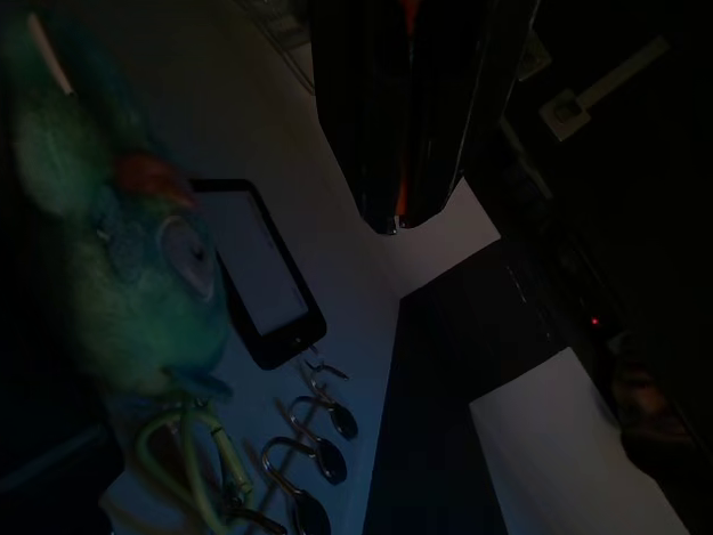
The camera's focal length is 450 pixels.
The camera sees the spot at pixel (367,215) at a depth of 0.09m.
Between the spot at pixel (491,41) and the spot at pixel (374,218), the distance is 0.04m.
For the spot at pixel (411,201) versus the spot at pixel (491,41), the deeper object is the spot at pixel (411,201).
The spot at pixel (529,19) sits 0.06m from the camera.
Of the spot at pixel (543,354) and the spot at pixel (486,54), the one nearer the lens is the spot at pixel (486,54).
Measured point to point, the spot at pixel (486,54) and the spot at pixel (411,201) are 0.03m apart.
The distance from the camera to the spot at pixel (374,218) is 0.09m.
